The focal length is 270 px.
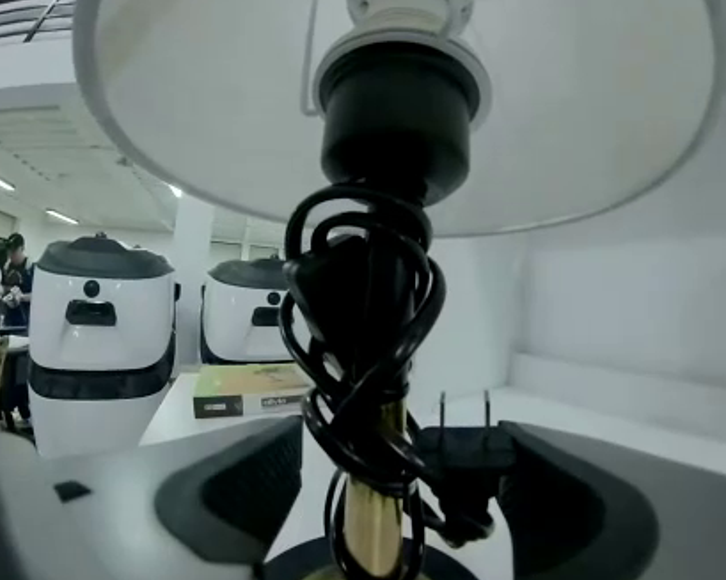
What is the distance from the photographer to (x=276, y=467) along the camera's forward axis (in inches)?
3.27

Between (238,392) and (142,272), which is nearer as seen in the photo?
(238,392)

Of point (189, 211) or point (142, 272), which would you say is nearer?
point (142, 272)

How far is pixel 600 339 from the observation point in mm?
341

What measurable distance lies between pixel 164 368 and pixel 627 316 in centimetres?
129.7

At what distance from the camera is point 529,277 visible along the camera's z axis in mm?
477

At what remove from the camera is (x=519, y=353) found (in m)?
0.472

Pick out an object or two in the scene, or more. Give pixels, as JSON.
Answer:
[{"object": "black cord", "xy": [364, 314]}]

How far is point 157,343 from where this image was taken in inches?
33.23

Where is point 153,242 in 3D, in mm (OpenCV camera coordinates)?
(-4072, -906, 4502)

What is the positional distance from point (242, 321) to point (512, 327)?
0.964m

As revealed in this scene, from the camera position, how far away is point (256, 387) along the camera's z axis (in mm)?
391

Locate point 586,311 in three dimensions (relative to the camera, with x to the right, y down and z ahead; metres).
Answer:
(0.384, 0.038, 0.370)

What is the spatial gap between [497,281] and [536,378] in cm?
20.1

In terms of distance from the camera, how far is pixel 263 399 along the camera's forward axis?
0.367 m

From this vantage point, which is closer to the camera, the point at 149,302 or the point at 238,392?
the point at 238,392

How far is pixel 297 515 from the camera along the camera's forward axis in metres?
0.176

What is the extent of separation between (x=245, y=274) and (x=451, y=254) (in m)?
0.934
